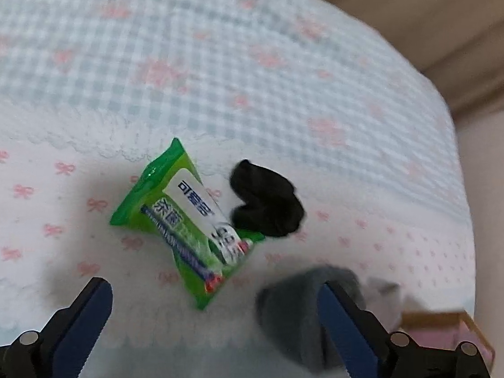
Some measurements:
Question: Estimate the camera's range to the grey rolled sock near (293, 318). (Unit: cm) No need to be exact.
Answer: 19cm

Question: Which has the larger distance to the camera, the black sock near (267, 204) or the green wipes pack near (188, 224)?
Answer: the black sock

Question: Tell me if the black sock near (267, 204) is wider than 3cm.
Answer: yes

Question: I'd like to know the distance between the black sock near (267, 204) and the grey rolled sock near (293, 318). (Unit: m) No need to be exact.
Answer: 0.10m

